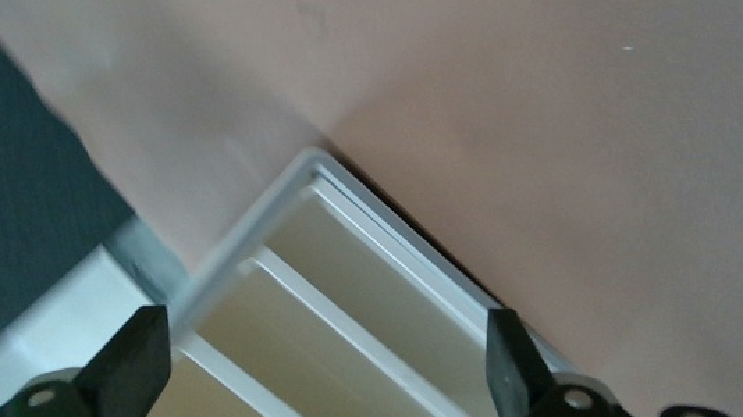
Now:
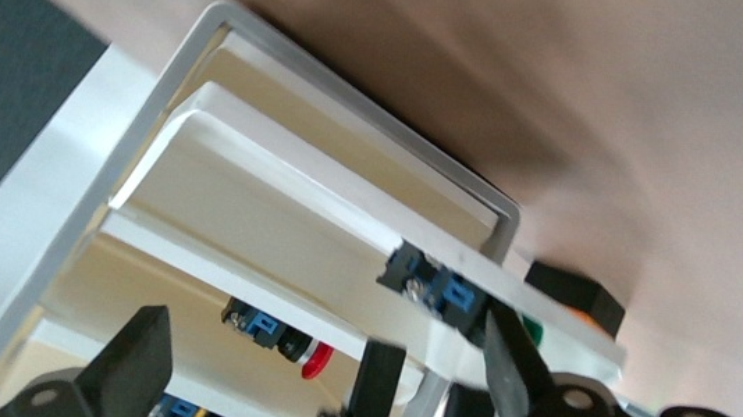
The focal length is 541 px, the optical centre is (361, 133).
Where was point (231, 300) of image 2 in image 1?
out of view
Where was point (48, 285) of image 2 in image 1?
hidden
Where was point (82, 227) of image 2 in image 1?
hidden
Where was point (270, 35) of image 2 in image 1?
[353, 183]
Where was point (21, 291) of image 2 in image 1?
hidden
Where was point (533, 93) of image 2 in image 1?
[614, 218]
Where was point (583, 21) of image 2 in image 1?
[668, 132]
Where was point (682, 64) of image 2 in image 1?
out of view
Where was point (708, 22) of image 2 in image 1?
out of view
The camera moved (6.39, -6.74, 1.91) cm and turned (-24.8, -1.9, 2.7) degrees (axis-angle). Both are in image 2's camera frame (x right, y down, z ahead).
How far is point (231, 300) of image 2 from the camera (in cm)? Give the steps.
Match in image 1: out of view, so can't triangulate
Depth ≈ 35.4 cm
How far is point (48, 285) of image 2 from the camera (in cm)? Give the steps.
Match in image 1: hidden, so can't triangulate
Depth ≈ 29.8 cm
